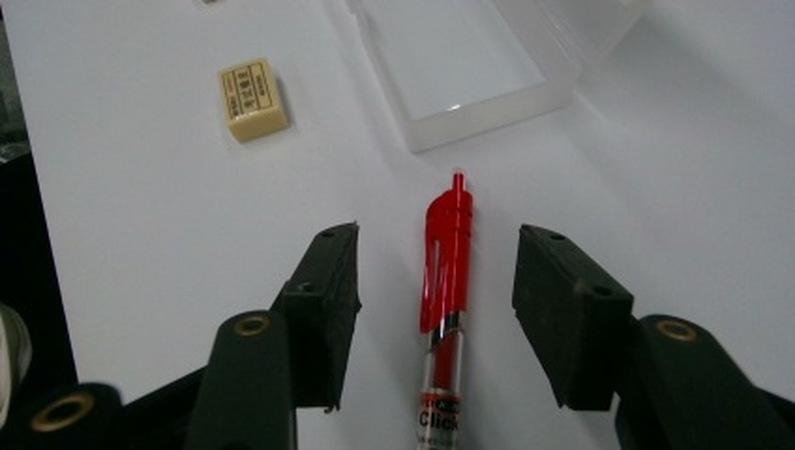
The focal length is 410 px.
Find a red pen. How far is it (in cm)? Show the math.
Location: (447, 282)
Endpoints: (420, 309), (463, 312)
Apparent size = √((463 − 420)² + (312 − 309)²) = 43 px
Actual size ≈ 1.4 cm
Distance from the camera = focal length × actual size ÷ apparent size = 410 × 1.4 ÷ 43 = 13.3 cm
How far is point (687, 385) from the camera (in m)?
0.054
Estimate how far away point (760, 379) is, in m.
0.118
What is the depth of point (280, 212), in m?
0.157
